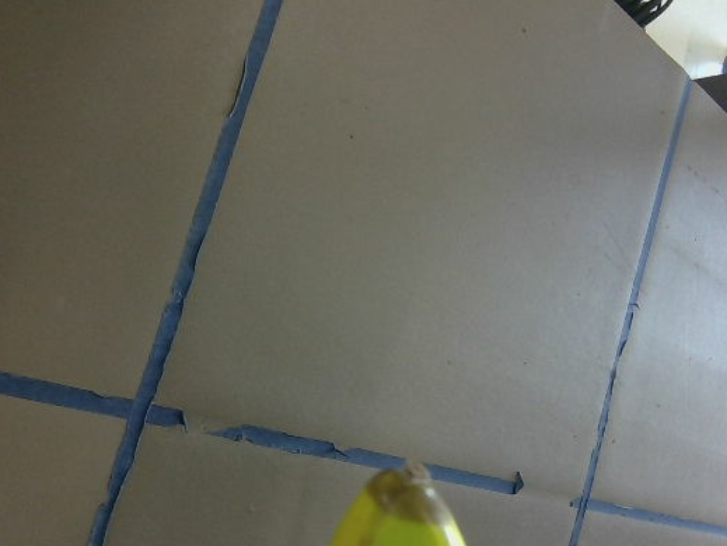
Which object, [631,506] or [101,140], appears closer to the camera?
[101,140]

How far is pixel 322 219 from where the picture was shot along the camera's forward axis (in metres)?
0.39

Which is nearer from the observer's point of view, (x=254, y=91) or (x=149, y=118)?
(x=149, y=118)

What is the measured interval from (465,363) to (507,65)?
216 millimetres

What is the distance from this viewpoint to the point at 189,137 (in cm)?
33.6

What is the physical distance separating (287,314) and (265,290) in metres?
0.02

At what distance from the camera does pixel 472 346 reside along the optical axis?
466 millimetres

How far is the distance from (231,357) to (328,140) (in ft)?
0.46

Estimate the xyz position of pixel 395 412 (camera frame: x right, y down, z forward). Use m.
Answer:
(0.021, 0.092, 0.427)

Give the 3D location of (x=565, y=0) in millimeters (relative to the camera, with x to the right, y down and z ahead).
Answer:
(154, -208, 504)

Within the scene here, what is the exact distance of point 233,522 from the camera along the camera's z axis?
14.23 inches

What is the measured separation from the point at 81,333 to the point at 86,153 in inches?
3.40

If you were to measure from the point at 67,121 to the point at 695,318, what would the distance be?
0.59 m

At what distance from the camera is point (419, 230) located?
1.416 feet

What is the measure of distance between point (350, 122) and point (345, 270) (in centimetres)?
9.0

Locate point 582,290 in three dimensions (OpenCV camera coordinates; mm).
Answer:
(178, 14, 537)

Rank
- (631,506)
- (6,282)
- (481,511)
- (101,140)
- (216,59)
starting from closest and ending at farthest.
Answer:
(6,282), (101,140), (216,59), (481,511), (631,506)

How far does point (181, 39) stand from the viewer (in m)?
0.33

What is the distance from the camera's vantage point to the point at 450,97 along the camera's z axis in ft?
1.45

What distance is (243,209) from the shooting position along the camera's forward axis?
35.6cm

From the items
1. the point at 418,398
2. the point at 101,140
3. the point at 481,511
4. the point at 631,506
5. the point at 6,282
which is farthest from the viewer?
the point at 631,506

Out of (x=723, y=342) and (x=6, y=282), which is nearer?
(x=6, y=282)

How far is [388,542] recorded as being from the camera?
132 millimetres
